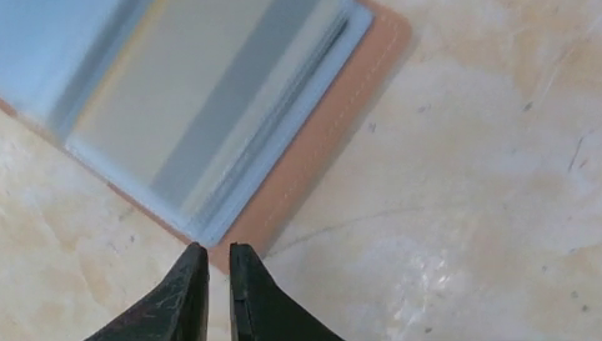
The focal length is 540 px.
Q: Tell me the distance from the viewpoint to pixel column 134, row 232. Use m.
A: 0.191 m
Q: How far does pixel column 134, row 232 sit from pixel column 6, row 336? Use m.
A: 0.066 m
Q: Checking: how far is pixel column 128, row 13 from my camera right now? Use m.
A: 0.183 m
